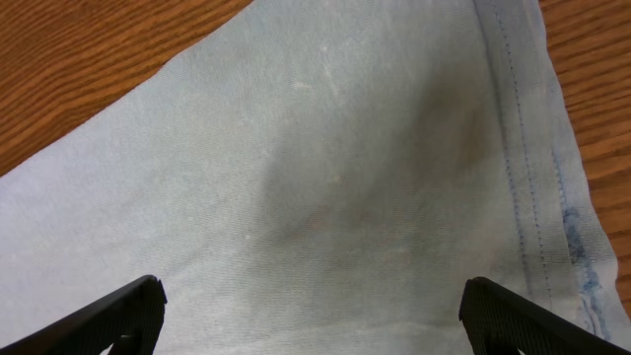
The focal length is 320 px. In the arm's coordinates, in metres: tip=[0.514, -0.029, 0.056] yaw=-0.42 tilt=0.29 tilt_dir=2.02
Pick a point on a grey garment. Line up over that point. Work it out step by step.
Grey garment: at (331, 171)
Spot straight below the gripper: (340, 221)
Offset right in the picture ≈ -0.005 m
Offset up in the picture ≈ 0.024 m
Picture right, in the arm's axes = (cos(yaw), sin(yaw)) = (cos(-0.42), sin(-0.42)) = (0.913, -0.408)
Picture up, in the arm's axes = (-sin(yaw), cos(yaw)) = (0.408, 0.913)
Move = offset right * picture right + offset up * picture up = -0.005 * (0.913, -0.408) + 0.024 * (0.408, 0.913) = (0.005, 0.024) m
Target = tip + move = (0.514, -0.029) + (0.005, 0.024) = (0.519, -0.005) m
Length of the move = sqrt(0.005^2 + 0.024^2) = 0.025 m
Already lined up (within 0.02 m)? 0.025 >= 0.02, so no
